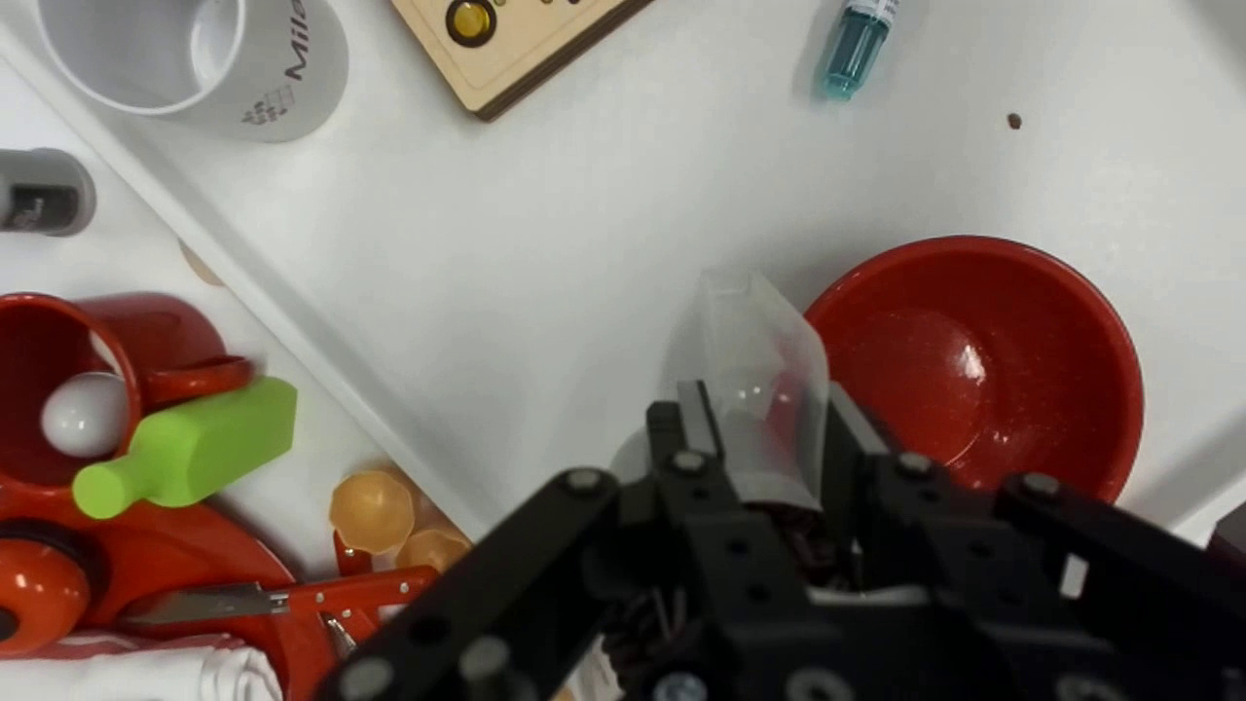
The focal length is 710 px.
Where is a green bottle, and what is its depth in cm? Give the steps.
Pixel: (209, 439)
Opposite edges: (172, 407), (203, 498)
Size in pixels = √((203 - 172)² + (498 - 407)²) = 96 px
Real size ≈ 4.3 cm
Distance = focal length · real size / size in pixels = 710 · 4.3 / 96 = 31.8 cm
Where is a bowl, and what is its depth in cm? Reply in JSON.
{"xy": [975, 339], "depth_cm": 35.6}
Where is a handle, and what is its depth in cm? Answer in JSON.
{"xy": [218, 376], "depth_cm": 34.1}
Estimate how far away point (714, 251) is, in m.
0.361
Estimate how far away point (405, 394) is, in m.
0.379
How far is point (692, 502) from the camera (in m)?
0.113
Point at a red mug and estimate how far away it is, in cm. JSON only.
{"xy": [158, 337], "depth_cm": 34.4}
